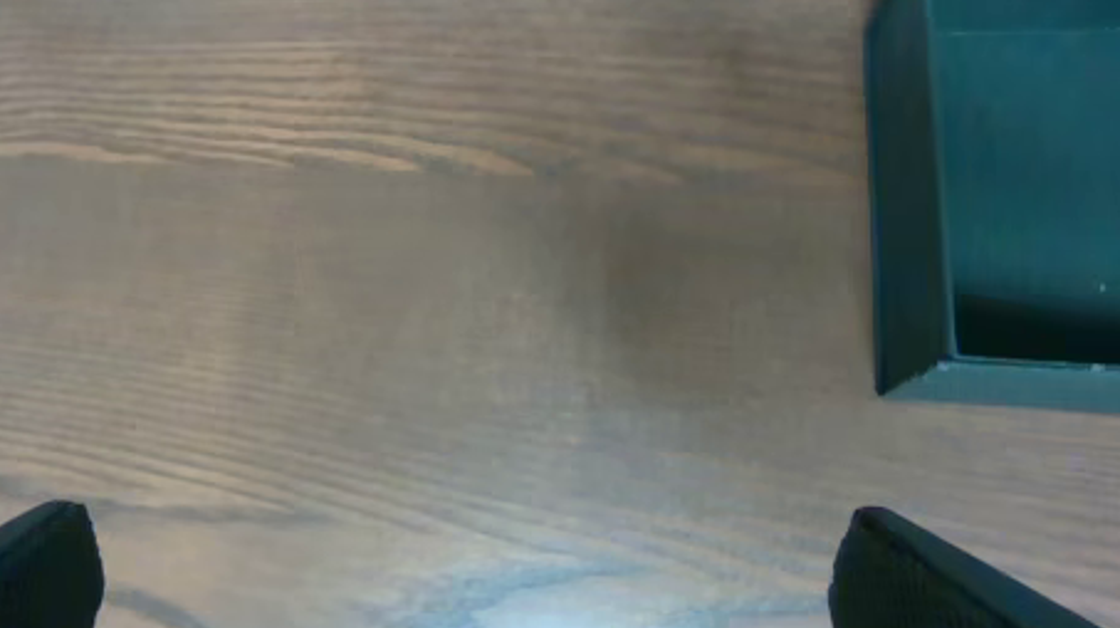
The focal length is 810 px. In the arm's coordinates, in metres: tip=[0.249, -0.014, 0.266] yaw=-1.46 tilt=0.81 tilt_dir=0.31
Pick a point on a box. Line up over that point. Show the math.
Box: pixel (1054, 38)
Going straight down, the gripper lands at: (587, 545)
Offset right in the picture ≈ 0.227 m
Offset up in the picture ≈ 0.223 m
Picture right, in the arm's axes = (cos(yaw), sin(yaw)) = (cos(-1.46), sin(-1.46)) = (0.111, -0.994)
Picture up, in the arm's axes = (-sin(yaw), cos(yaw)) = (0.994, 0.111)
Move = offset right × picture right + offset up × picture up = 0.227 × (0.111, -0.994) + 0.223 × (0.994, 0.111) = (0.247, -0.201) m
Goal = tip + move = (0.249, -0.014) + (0.247, -0.201) = (0.496, -0.215) m
Length of the move = √(0.247² + (-0.201)²) = 0.318 m
Lined up already (within 0.02 m)? 0.318 ≥ 0.02, so no
